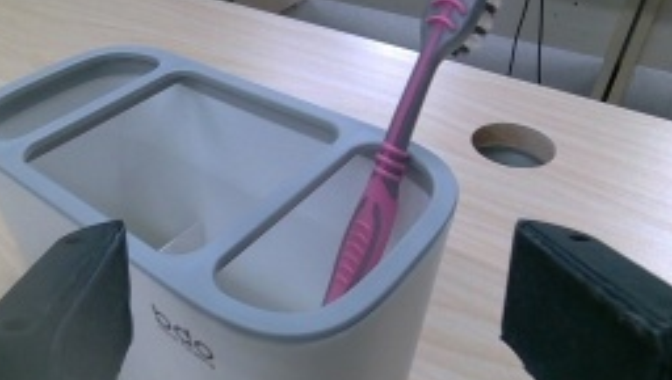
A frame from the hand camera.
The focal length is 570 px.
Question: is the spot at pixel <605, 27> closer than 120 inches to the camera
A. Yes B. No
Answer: A. Yes

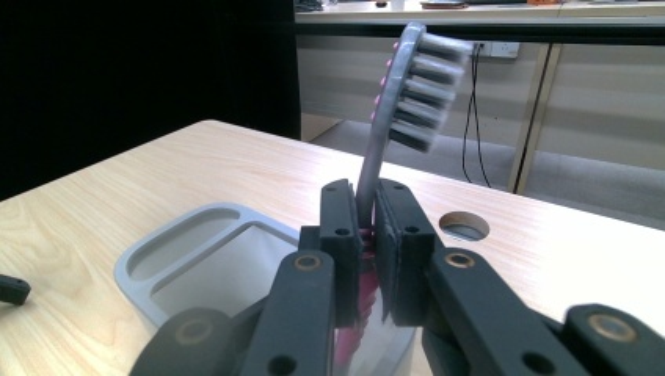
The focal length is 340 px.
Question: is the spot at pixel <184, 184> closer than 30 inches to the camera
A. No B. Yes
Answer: B. Yes

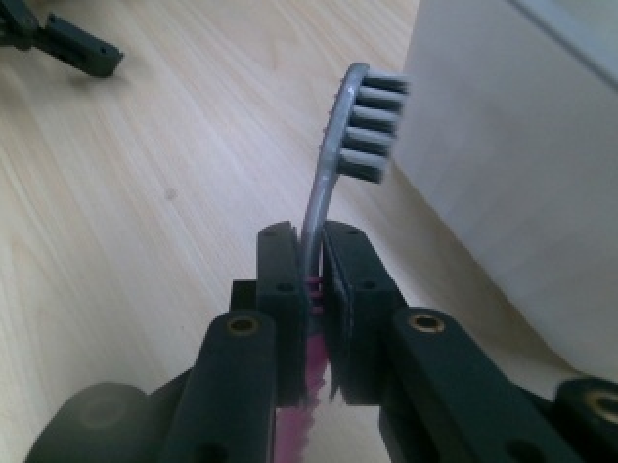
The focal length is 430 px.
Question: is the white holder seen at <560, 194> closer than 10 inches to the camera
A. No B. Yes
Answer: B. Yes

